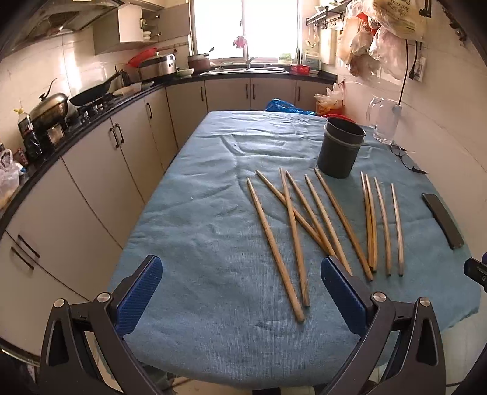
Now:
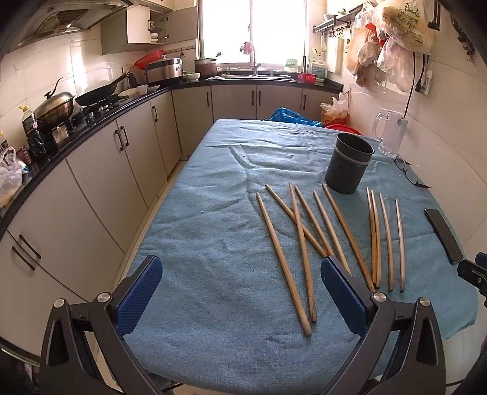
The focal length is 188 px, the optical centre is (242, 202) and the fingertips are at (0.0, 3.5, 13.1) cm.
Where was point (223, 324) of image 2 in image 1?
[211, 309]
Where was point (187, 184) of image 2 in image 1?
[178, 173]
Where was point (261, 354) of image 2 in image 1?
[251, 342]
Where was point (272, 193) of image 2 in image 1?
[262, 178]
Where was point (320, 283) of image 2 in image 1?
[313, 268]
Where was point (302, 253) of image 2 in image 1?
[293, 237]
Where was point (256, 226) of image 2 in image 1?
[245, 211]
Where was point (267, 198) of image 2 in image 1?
[257, 183]
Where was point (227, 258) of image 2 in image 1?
[216, 242]
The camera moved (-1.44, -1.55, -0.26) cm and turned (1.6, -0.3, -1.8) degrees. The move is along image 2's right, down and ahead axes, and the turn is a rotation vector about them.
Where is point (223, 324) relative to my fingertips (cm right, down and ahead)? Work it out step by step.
In image 1: (211, 309)
Lens distortion: too large to triangulate
Depth: about 17.2 cm
Right of the camera: about -2.0 cm
Down from the camera: about 13.2 cm
Offset = (right, down, depth) - fingertips = (-2.0, 13.2, 17.2) - (0.0, 3.5, 13.1) = (-2.0, 9.7, 4.1) cm
Would the fingertips close on that exact spot? no
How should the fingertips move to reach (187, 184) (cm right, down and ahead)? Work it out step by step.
In image 1: (178, 173)
Lens distortion: small
Corrected for the turn = (178, 173) rotated by (-1.6, 0.3, 1.8) degrees = (180, 176)
Parallax in y = 176 - 184 = -8 px, too small to triangulate
Depth: about 35.1 cm
Right of the camera: about -10.6 cm
Down from the camera: about -3.6 cm
Offset = (right, down, depth) - fingertips = (-10.6, -3.6, 35.1) - (0.0, 3.5, 13.1) = (-10.6, -7.1, 22.0) cm
Would the fingertips close on that exact spot? no
